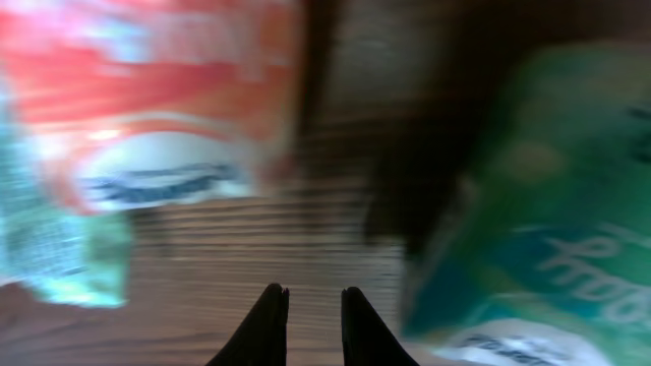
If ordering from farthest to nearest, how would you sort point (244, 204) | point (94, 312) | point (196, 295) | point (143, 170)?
point (94, 312), point (196, 295), point (244, 204), point (143, 170)

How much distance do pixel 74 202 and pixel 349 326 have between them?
66mm

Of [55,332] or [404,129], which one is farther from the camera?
[55,332]

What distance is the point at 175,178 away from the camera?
0.063 m

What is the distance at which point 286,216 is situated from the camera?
0.109 metres

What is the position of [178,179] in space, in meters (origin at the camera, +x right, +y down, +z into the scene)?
(-0.028, 0.000, 0.064)

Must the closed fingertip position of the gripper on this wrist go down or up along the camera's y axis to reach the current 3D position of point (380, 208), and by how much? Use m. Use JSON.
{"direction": "up", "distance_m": 0.027}

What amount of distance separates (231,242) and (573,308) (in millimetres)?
102

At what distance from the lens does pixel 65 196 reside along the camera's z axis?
0.215ft

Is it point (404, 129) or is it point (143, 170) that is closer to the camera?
point (143, 170)

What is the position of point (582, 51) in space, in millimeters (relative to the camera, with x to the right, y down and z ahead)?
(51, -26, 64)

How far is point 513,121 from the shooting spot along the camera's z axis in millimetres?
71

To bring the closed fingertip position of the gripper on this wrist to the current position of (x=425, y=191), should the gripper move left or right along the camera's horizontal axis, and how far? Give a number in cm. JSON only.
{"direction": "right", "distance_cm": 2.8}

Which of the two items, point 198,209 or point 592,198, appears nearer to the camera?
point 592,198

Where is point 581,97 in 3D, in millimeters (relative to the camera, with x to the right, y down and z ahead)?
(51, -17, 64)

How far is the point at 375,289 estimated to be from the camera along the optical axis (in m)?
0.113

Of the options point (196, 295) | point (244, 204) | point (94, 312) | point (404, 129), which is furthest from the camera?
point (94, 312)

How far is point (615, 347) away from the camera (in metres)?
0.066

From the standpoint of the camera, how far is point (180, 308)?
0.158 metres

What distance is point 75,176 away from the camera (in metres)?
0.062

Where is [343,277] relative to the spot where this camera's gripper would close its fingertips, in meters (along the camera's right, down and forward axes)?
(0.007, -0.002, 0.020)

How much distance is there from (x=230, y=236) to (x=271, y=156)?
0.212ft

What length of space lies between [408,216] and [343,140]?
0.029 m

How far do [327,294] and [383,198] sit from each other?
48 mm

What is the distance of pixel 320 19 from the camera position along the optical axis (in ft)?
0.248

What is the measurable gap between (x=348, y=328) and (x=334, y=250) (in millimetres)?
31

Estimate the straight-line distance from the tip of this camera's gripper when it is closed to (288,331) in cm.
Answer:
5.7
